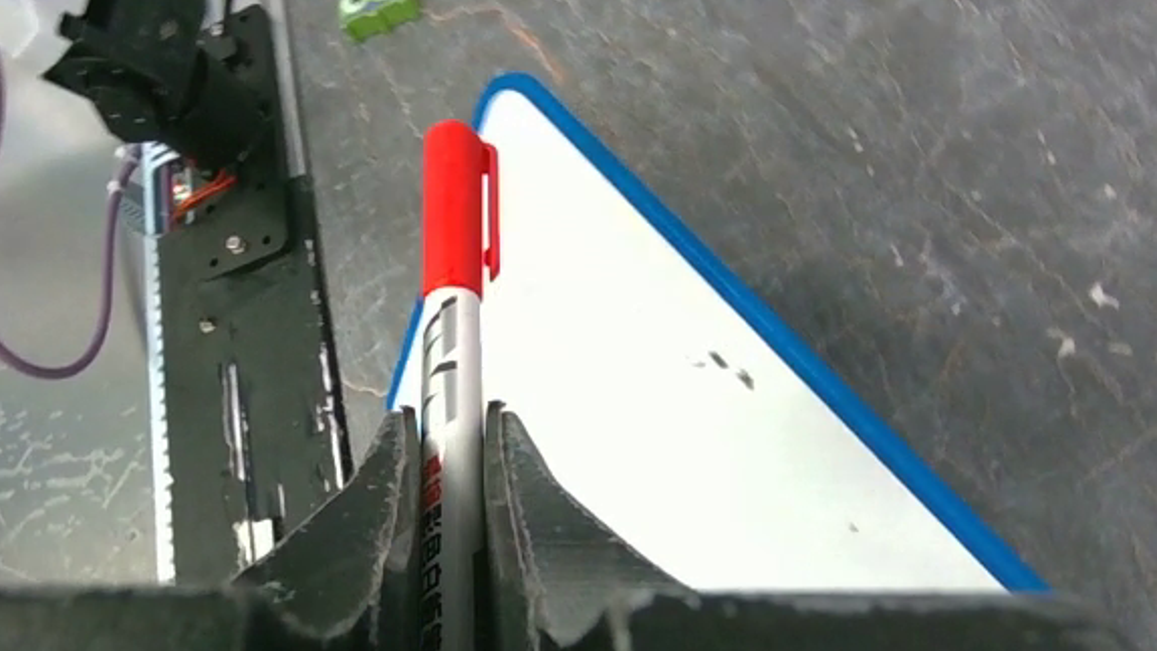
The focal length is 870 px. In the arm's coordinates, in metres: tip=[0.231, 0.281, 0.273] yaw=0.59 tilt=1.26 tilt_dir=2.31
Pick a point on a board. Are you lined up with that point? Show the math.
Board: pixel (666, 430)
Going straight down, the gripper lands at: (656, 530)
Gap right in the image ≈ 0.009 m
Gap up in the image ≈ 0.029 m
Image right, in the arm's axes = (cos(yaw), sin(yaw)) = (cos(0.59), sin(0.59)) = (0.831, 0.556)
Image up, in the arm's axes = (-sin(yaw), cos(yaw)) = (-0.556, 0.831)
Move = gap right · image right + gap up · image up = 0.009 · (0.831, 0.556) + 0.029 · (-0.556, 0.831) = (-0.009, 0.029) m
Goal = tip + move = (0.231, 0.281) + (-0.009, 0.029) = (0.222, 0.310) m
Length of the move = √((-0.009)² + 0.029²) = 0.030 m
Lined up (within 0.02 m)? 0.030 ≥ 0.02, so no
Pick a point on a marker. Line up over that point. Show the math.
Marker: pixel (454, 248)
Going straight down, the gripper lands at: (656, 530)
Gap right in the image ≈ 0.002 m
Gap up in the image ≈ 0.030 m
Image right, in the arm's axes = (cos(yaw), sin(yaw)) = (cos(0.59), sin(0.59)) = (0.831, 0.556)
Image up, in the arm's axes = (-sin(yaw), cos(yaw)) = (-0.556, 0.831)
Move = gap right · image right + gap up · image up = 0.002 · (0.831, 0.556) + 0.030 · (-0.556, 0.831) = (-0.015, 0.026) m
Goal = tip + move = (0.231, 0.281) + (-0.015, 0.026) = (0.216, 0.307) m
Length of the move = √((-0.015)² + 0.026²) = 0.030 m
Lined up before moving (within 0.02 m)? 0.030 ≥ 0.02, so no
